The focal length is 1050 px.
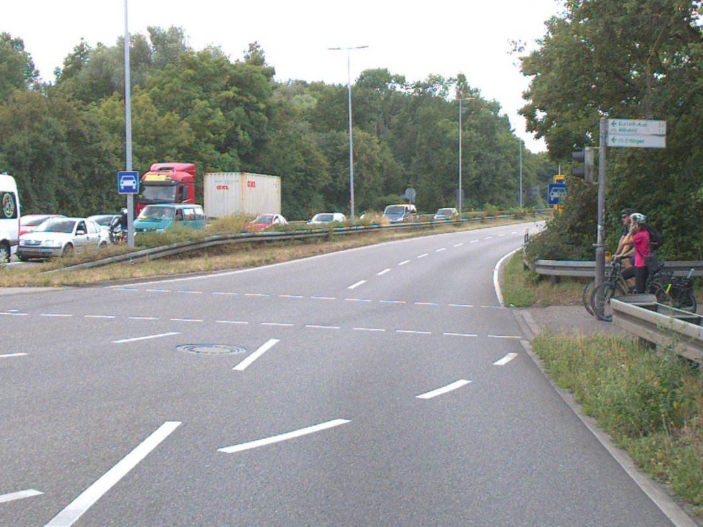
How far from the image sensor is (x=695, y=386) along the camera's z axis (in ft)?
30.4

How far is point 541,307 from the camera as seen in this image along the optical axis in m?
21.1

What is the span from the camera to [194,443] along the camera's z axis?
24.3 ft

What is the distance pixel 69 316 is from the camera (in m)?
16.3

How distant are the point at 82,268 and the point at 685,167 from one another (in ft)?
48.0

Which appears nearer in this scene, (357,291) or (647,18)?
(647,18)

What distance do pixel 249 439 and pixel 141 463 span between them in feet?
3.60

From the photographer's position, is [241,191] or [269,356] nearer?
[269,356]

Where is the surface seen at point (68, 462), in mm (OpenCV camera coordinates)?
(-1791, 1198, 6689)

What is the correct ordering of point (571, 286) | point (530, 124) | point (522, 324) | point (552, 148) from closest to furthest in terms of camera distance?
point (522, 324) < point (571, 286) < point (552, 148) < point (530, 124)

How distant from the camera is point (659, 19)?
2514 centimetres

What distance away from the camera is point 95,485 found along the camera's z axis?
20.1 ft

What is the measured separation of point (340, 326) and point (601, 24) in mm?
9540

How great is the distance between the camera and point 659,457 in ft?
23.2

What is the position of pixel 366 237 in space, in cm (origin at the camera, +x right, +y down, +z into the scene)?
(76, -126, 5325)

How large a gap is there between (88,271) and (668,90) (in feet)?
46.5

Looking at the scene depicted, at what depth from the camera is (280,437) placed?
7734 mm

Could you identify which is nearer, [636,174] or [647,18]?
[647,18]

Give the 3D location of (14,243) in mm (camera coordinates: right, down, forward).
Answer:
(-9942, -555, 31000)

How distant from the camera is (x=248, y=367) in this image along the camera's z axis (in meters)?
11.3

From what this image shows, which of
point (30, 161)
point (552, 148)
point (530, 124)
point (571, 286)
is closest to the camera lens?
point (571, 286)

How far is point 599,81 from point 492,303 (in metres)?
5.26

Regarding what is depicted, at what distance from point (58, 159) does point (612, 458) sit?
54.4 m
